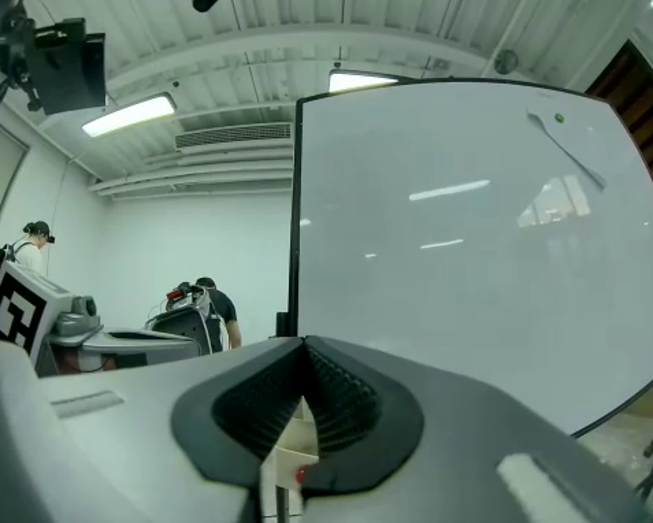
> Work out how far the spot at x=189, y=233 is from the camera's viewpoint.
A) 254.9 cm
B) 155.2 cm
A
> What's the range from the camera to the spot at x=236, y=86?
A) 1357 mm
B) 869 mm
A
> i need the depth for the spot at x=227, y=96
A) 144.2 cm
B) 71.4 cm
A
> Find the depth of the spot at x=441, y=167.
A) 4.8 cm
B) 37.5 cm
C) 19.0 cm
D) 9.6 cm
B
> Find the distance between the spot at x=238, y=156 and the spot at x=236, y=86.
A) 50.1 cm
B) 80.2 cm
B
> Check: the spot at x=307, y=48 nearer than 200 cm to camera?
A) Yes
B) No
A
